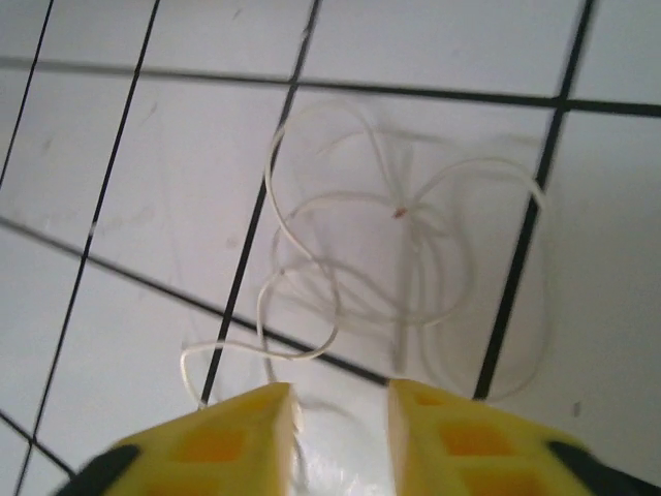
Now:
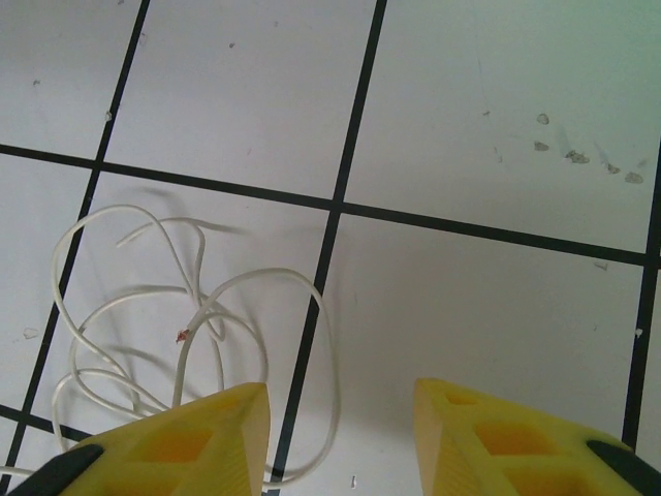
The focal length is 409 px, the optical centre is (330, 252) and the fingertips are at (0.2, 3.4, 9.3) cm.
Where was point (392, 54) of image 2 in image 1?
out of view
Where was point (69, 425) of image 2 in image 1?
[270, 324]
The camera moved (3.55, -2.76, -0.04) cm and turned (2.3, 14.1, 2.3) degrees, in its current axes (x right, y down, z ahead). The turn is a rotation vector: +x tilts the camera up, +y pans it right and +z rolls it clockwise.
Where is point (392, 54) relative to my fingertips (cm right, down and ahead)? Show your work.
In image 1: out of view, so can't triangulate
Depth ~ 14.8 cm
Right of the camera = (x - centre x) * depth / focal length = (392 - 330) * 14.8 / 409 = 2.2 cm
Down from the camera = (y - centre y) * depth / focal length = (54 - 252) * 14.8 / 409 = -7.2 cm
From the fingertips = (right, down, depth) - fingertips = (2.2, -7.2, 14.8) - (0.2, 3.4, 9.3) = (2.0, -10.6, 5.5) cm
If I closed now, would that point be between the fingertips? no
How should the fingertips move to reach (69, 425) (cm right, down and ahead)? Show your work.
In image 1: (270, 324)
Lens distortion: small
With the camera's turn undone = (270, 324) rotated by (-2.3, -14.1, -2.3) degrees = (164, 351)
Disparity in x = 164 - 69 = 95 px
Pixels from centre = 164 - 330 = -166 px
Depth = (focal length * move right - pixels from centre * move ahead) / disparity = (409 * 3.55 - (-166) * (-0.04)) / 95 = (1451.95 - 6.64) / 95 = 1445.31 / 95 = 15.2 cm
Right of the camera = (x - centre x) * depth / focal length = (69 - 330) * 15.2 / 409 = -9.7 cm
Down from the camera = (y - centre y) * depth / focal length = (425 - 252) * 15.2 / 409 = 6.4 cm
From the fingertips = (right, down, depth) - fingertips = (-9.7, 6.4, 15.2) - (0.2, 3.4, 9.3) = (-9.9, 3.0, 5.9) cm
If I closed now, would that point be between the fingertips? no
